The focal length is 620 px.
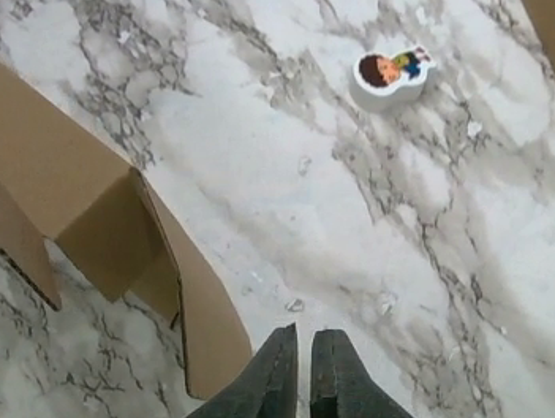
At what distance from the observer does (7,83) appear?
7.32 inches

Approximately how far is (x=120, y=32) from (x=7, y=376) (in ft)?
0.65

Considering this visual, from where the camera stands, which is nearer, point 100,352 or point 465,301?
point 100,352

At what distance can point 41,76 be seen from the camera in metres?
0.35

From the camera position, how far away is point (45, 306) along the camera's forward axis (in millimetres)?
290

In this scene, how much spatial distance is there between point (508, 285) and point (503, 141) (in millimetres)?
90

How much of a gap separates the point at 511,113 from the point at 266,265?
17.7 centimetres

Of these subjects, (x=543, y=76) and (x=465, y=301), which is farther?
(x=543, y=76)

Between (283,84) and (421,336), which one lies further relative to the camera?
(283,84)

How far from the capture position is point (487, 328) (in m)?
0.30

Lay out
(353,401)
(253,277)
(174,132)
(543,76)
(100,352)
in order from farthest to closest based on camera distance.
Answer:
(543,76) > (174,132) > (253,277) > (100,352) > (353,401)

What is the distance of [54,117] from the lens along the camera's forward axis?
179mm

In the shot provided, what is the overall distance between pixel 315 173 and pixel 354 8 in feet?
0.41

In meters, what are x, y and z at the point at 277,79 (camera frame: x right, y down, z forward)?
(0.001, -0.072, 0.362)

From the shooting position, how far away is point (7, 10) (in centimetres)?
37.1

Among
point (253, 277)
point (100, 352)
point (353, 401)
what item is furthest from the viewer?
point (253, 277)

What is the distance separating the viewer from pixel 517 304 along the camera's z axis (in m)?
0.30

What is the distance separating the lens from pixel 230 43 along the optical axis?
14.64 inches

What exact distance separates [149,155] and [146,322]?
0.295 ft

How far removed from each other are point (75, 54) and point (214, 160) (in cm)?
10.1

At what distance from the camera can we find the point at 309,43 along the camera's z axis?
377mm

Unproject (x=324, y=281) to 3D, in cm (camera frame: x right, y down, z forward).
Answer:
(2.4, 3.6, 30.5)

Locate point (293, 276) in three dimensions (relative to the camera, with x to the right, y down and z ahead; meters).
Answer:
(0.008, 0.033, 0.305)
